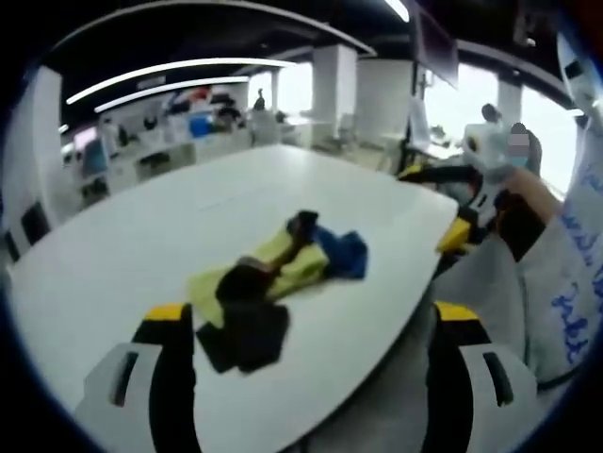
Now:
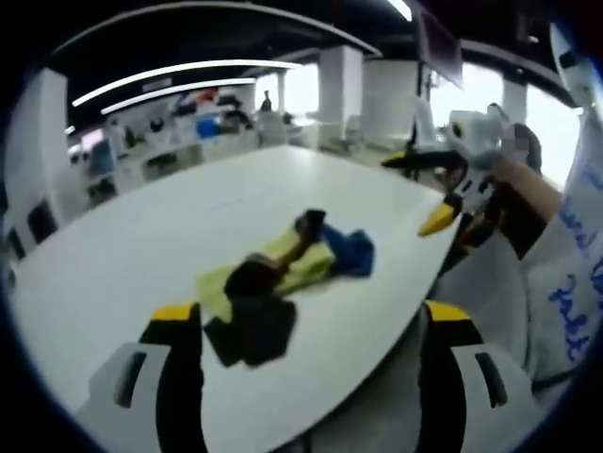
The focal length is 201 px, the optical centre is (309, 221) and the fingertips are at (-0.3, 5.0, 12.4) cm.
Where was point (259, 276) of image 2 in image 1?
[250, 281]
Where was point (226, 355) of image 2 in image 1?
[219, 361]
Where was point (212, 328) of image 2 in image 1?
[204, 334]
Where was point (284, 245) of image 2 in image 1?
[276, 248]
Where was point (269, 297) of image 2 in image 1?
[262, 301]
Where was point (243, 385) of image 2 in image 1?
[237, 391]
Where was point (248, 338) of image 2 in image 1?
[240, 344]
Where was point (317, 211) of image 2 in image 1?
[310, 213]
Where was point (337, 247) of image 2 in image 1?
[330, 249]
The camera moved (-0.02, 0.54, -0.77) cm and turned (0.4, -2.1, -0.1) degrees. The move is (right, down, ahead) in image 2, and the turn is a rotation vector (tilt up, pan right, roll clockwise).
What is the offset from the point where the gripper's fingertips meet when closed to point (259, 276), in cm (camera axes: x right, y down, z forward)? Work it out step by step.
Match in image 1: (250, 281)
Lens distortion: small
With the camera's turn undone = (250, 281) rotated by (-0.4, 2.1, 0.1) degrees = (258, 282)
Parallax in y = 282 - 276 = 6 px, too small to triangulate
Depth ≈ 28.7 cm
Right of the camera ≈ -7.5 cm
Down from the camera ≈ 8.3 cm
Offset = (right, down, depth) - fingertips = (-7.5, 8.3, 28.7) - (-0.3, 5.0, 12.4) = (-7.2, 3.3, 16.3) cm
Is that point where the fingertips would close? no
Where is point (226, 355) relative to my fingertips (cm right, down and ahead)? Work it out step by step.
Match in image 1: (219, 361)
Lens distortion: too large to triangulate
Depth ≈ 21.2 cm
Right of the camera ≈ -11.3 cm
Down from the camera ≈ 18.3 cm
Offset = (right, down, depth) - fingertips = (-11.3, 18.3, 21.2) - (-0.3, 5.0, 12.4) = (-11.0, 13.3, 8.8) cm
Is that point where the fingertips would close? no
